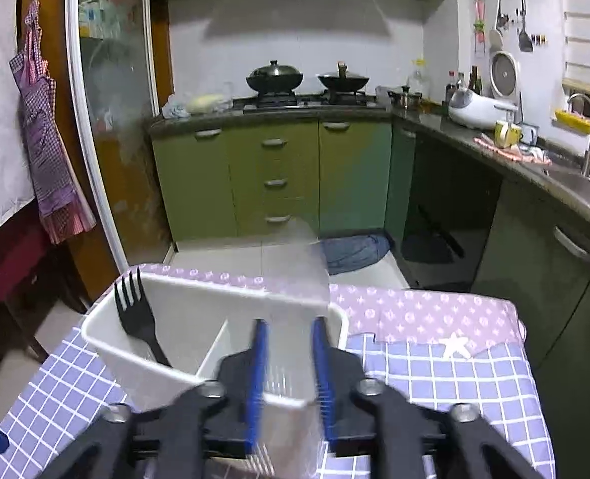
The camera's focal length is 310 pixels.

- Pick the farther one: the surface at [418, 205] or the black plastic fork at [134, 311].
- The surface at [418, 205].
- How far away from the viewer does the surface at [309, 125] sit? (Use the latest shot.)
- 1.510 m.
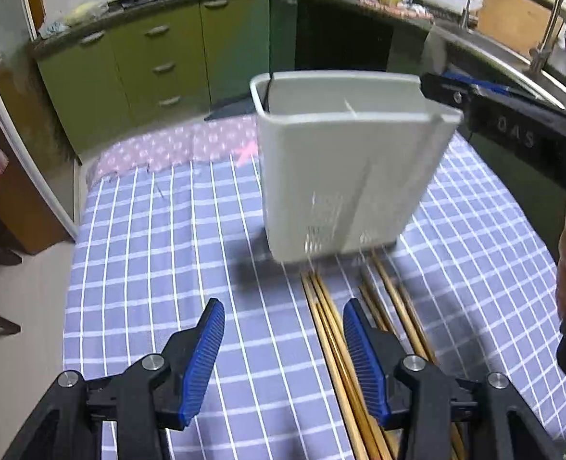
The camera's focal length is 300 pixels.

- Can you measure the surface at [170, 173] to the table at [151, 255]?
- 0.124 m.
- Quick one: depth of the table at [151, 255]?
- 0.285 m.
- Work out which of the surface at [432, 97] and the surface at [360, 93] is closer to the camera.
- The surface at [432, 97].
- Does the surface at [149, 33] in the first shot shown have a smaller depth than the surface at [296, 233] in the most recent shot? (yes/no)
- No.
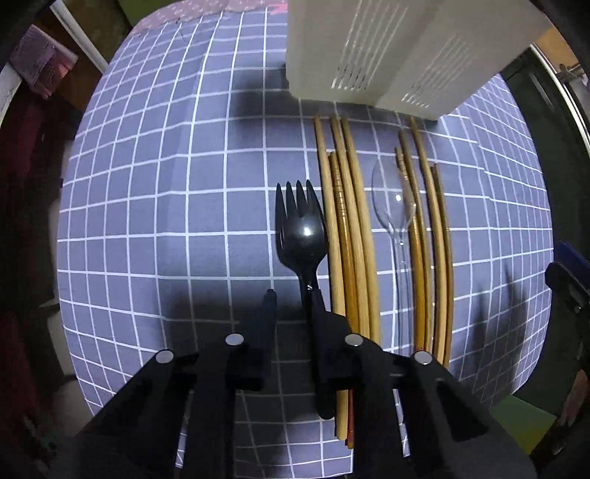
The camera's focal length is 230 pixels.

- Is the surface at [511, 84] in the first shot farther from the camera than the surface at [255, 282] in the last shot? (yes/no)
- Yes.
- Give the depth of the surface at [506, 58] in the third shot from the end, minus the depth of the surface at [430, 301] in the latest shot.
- 0.914 m.
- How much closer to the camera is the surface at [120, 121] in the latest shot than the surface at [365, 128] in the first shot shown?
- 1.415 m.
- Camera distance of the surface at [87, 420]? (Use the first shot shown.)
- 0.229 m.
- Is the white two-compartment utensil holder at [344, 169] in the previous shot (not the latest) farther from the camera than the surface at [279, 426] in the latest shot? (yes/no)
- Yes.
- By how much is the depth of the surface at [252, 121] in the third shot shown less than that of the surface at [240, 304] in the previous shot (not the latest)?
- 0.131 m.
